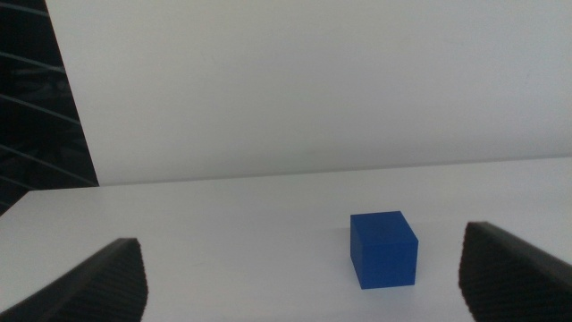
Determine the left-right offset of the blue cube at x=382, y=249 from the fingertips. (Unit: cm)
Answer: Right 8.0cm
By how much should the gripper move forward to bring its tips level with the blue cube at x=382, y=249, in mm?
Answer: 200mm
